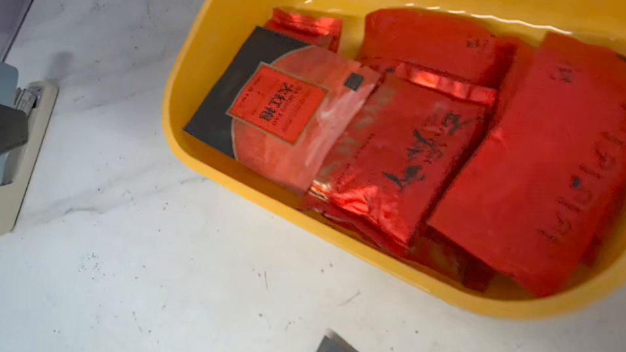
| the red pouch near (523, 207) estimated length (cm) | 9.8 |
